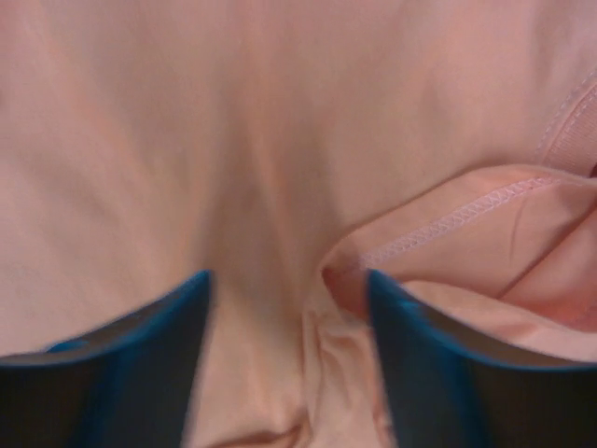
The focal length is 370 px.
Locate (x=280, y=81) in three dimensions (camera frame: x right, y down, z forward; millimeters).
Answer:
(-7, -58, 144)

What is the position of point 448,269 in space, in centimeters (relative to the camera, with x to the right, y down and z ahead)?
(6.5, 1.8, 15.8)

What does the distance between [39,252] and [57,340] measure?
0.040 meters

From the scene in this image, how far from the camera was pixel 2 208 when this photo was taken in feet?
0.494

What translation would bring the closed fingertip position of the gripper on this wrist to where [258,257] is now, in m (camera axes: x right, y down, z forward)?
(-0.013, -0.008, 0.005)

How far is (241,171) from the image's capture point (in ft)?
0.491

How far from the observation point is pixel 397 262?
157 mm

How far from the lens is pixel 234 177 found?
0.150m

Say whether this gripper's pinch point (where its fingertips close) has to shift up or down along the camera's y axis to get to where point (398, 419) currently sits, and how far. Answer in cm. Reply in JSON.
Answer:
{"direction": "down", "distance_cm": 3.8}

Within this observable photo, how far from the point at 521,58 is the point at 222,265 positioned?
14.8 cm

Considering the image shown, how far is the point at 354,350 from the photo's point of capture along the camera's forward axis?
0.162 meters

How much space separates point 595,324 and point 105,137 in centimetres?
22.3

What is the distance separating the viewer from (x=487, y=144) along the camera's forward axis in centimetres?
15.0

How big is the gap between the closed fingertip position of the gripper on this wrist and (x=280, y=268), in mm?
8

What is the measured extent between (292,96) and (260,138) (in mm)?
21

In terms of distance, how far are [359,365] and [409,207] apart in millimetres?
73

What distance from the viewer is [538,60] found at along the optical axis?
144 millimetres

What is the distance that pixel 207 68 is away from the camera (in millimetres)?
143

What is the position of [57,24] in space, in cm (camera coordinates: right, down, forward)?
(-9.2, -7.8, 13.8)

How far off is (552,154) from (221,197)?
13.9 centimetres

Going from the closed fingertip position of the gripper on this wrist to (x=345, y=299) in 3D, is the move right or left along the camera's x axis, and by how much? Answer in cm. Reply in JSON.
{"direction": "right", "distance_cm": 2.4}

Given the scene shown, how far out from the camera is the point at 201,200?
152 millimetres
